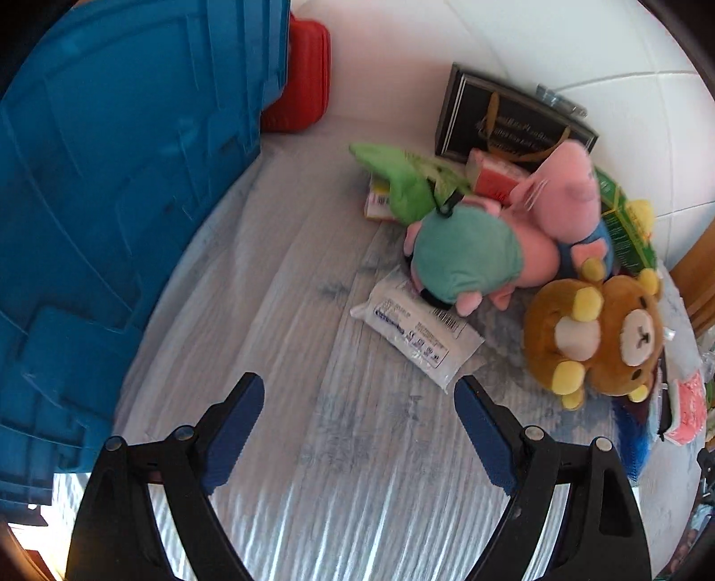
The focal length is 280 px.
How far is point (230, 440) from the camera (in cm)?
7.9
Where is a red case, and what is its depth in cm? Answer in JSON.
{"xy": [301, 103], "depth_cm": 37.9}
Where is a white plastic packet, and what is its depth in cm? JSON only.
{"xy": [433, 338], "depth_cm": 22.9}
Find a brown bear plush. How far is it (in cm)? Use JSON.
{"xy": [589, 321], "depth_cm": 17.4}
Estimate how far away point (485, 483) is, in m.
0.180
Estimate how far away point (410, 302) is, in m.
0.245
